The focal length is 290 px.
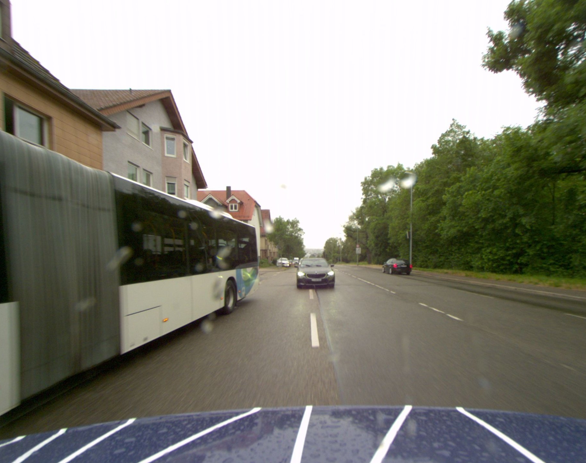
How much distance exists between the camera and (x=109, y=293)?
3882 mm

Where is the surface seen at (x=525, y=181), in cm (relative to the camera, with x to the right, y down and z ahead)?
(1473, -315, 1803)

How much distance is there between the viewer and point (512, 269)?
19.2m

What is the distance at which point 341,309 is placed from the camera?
896 cm

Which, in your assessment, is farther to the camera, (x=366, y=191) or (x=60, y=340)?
(x=366, y=191)

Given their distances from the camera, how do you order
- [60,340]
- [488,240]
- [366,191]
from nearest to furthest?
[60,340]
[488,240]
[366,191]

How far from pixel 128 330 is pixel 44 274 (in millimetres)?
1414

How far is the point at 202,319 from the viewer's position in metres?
6.38

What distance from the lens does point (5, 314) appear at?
2.66 meters

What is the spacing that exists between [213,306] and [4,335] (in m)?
4.54

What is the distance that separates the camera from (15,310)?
2.76 metres

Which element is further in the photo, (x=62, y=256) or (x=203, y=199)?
(x=203, y=199)

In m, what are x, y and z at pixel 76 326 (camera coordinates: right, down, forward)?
(-2.43, 1.08, 3.39)

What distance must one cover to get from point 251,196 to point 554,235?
38645mm

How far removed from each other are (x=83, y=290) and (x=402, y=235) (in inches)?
1332

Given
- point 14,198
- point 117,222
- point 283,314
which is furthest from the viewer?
point 283,314

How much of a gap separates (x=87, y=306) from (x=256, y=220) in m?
46.3

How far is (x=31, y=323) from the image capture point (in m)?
2.88

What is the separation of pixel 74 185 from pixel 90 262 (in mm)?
914

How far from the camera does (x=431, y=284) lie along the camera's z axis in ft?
57.6

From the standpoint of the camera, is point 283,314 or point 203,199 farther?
point 203,199

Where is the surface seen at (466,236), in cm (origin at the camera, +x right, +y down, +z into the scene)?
(1491, 42, 2424)

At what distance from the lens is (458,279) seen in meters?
20.4
